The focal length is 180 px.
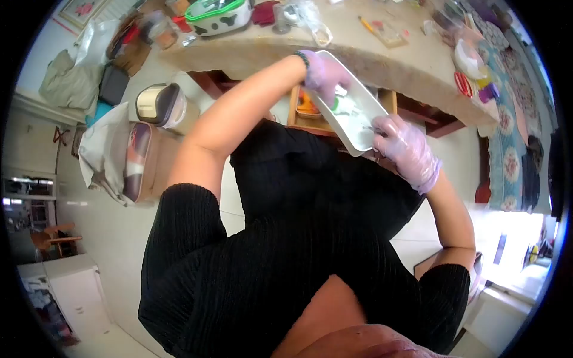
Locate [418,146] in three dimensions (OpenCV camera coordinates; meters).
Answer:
(0.209, -0.043, 0.226)

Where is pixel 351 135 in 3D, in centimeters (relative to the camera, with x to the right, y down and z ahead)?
(14.1, -8.0, 35.7)

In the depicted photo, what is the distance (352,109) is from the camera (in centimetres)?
34.9

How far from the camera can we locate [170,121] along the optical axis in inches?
27.44

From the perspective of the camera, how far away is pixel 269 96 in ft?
0.801

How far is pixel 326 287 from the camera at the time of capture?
0.570ft

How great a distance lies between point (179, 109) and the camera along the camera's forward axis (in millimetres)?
726

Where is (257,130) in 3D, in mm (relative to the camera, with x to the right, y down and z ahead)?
(-60, -101, 416)

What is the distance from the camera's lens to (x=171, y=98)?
66.9cm

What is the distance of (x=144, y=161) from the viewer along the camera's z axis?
1.935 ft

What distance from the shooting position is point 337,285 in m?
0.178

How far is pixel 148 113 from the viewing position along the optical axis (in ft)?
2.045
